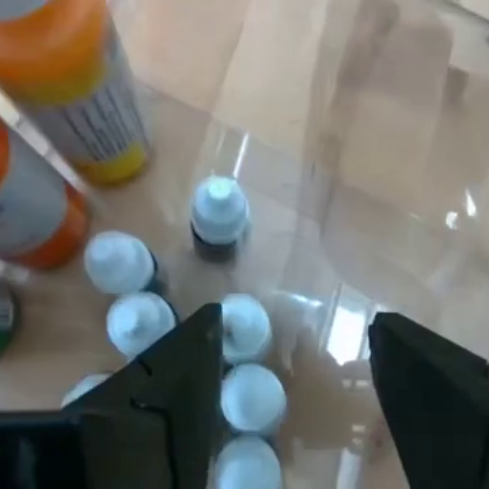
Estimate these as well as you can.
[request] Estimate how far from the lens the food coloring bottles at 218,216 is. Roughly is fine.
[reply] ~0.12m
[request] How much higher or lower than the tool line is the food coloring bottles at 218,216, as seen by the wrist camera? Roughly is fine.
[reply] up by 0.02m
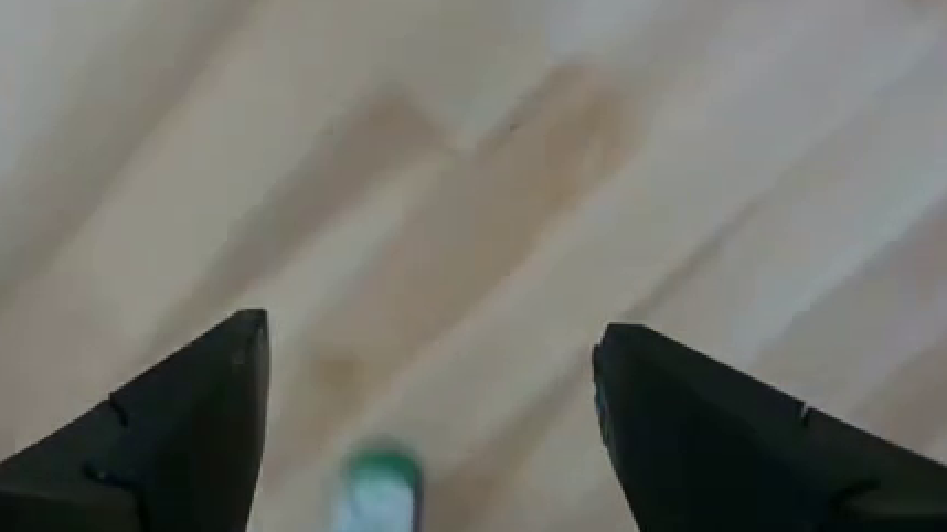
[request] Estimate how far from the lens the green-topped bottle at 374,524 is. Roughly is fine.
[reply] ~0.26m
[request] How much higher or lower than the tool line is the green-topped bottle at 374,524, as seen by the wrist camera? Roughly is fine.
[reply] down by 0.13m
